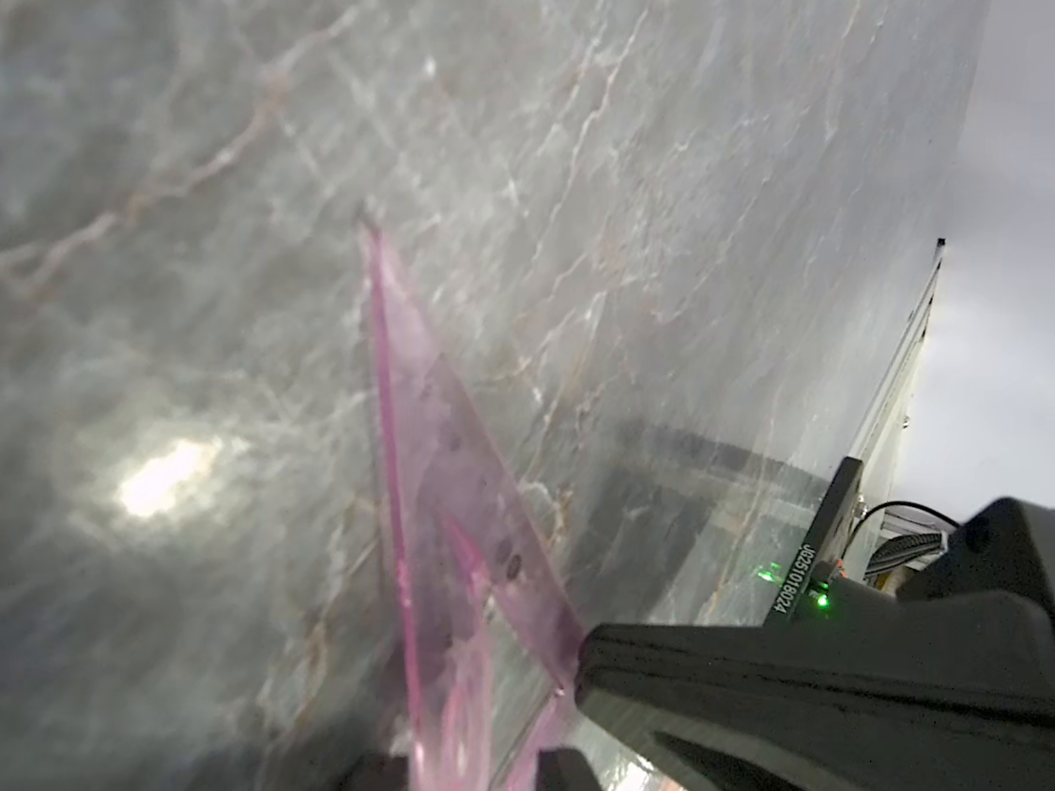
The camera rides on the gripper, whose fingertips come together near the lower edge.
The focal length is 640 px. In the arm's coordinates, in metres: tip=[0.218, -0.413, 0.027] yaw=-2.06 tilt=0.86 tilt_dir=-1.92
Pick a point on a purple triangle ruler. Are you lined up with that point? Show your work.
Purple triangle ruler: pixel (466, 554)
Going straight down, the gripper lands at: (415, 751)
Offset right in the picture: about 0.012 m
Offset up in the picture: about 0.028 m
Picture right, in the arm's axes = (cos(yaw), sin(yaw)) = (cos(-2.06), sin(-2.06)) = (-0.470, -0.883)
Picture up, in the arm's axes = (-sin(yaw), cos(yaw)) = (0.883, -0.470)
Move = offset right * picture right + offset up * picture up = 0.012 * (-0.470, -0.883) + 0.028 * (0.883, -0.470) = (0.019, -0.024) m
Target = tip + move = (0.218, -0.413) + (0.019, -0.024) = (0.237, -0.437) m
Distance to move = sqrt(0.019^2 + (-0.024)^2) = 0.031 m
Lined up (within 0.02 m)? 0.031 >= 0.02, so no
